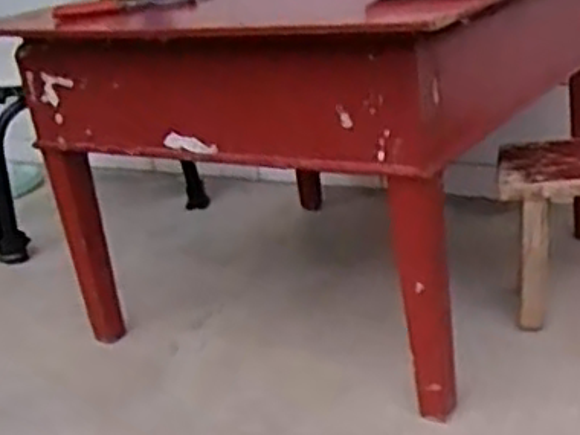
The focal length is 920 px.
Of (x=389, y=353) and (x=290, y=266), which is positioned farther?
(x=290, y=266)

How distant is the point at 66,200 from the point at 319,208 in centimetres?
61.0

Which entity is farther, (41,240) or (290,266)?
(41,240)

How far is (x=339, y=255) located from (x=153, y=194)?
560mm

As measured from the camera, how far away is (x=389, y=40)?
85.0cm

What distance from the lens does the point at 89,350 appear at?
127.9cm

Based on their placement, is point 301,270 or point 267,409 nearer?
point 267,409

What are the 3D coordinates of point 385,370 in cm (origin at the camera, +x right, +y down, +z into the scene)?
(11.4, 18.3, 109.7)

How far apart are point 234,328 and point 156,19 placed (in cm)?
42.7

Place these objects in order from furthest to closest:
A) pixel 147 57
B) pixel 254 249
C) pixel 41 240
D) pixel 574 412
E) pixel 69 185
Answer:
1. pixel 41 240
2. pixel 254 249
3. pixel 69 185
4. pixel 147 57
5. pixel 574 412

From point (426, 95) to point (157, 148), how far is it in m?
0.385

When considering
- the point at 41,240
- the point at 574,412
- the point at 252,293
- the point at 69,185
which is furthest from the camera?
the point at 41,240

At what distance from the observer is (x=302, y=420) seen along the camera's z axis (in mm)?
1047

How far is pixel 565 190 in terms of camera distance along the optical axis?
3.459 feet

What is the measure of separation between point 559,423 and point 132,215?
3.275ft

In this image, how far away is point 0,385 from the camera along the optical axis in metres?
1.206

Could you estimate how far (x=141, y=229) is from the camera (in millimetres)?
1739

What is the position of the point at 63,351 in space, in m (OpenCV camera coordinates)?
(-0.310, 0.184, 1.278)

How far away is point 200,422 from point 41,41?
1.615 feet

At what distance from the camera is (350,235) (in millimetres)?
1479

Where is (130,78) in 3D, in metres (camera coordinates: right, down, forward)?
(-0.185, -0.161, 1.079)

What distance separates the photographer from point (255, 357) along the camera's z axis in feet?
3.943

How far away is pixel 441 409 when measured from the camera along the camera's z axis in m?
0.993
